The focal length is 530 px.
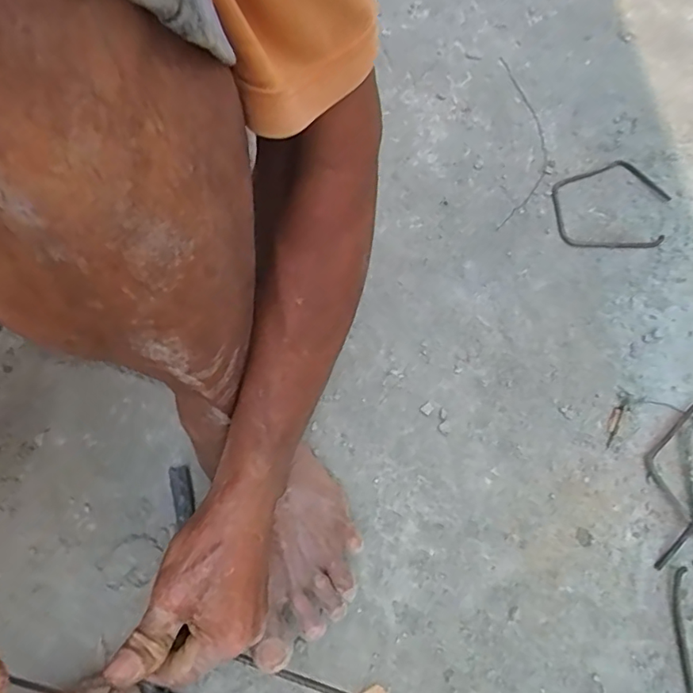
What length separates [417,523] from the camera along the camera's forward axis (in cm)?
42.8

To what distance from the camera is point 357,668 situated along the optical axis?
15.52 inches

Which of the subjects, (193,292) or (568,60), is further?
(568,60)

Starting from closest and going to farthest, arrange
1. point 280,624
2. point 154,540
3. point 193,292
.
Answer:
1. point 193,292
2. point 280,624
3. point 154,540

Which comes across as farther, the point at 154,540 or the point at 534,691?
the point at 154,540

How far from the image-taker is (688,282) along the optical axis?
51.7 centimetres

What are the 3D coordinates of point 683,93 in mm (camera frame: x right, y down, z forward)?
(398, -299, 631)

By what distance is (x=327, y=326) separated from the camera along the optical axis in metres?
0.302

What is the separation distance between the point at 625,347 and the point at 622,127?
0.274m

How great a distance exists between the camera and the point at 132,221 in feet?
0.429

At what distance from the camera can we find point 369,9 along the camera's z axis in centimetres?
22.2

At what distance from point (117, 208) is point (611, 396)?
0.456 meters

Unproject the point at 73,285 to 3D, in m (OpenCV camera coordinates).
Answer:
(-0.077, -0.017, 0.151)

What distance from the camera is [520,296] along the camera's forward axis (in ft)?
1.684

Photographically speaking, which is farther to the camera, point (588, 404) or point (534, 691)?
point (588, 404)

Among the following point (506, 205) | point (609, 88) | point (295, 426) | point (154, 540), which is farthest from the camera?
point (609, 88)

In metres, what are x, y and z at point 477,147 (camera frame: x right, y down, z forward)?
(0.142, -0.215, 0.578)

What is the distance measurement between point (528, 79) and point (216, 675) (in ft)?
2.211

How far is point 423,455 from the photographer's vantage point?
0.450 meters

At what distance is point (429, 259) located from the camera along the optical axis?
52.8 centimetres

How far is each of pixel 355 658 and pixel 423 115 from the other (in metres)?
0.541

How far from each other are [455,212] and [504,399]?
20.1cm

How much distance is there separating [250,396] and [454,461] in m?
0.214
